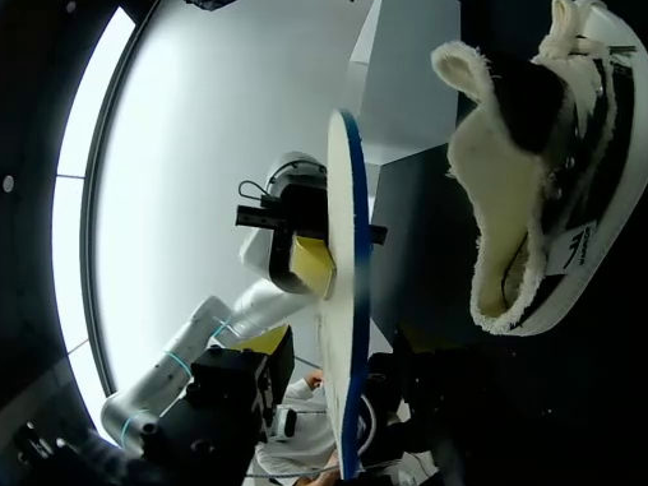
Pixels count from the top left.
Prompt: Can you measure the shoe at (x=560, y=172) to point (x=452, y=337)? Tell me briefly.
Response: Just about 0.249 m.

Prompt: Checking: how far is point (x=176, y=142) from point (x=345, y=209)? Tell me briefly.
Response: I get 1.607 m.

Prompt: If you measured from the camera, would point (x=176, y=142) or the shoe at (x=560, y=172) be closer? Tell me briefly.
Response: Looks like the shoe at (x=560, y=172).

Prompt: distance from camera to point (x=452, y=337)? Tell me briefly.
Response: 0.275 m from the camera.

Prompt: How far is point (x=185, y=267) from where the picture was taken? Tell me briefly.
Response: Approximately 1.430 m.

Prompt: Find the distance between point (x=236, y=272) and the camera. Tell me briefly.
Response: Approximately 1.448 m.

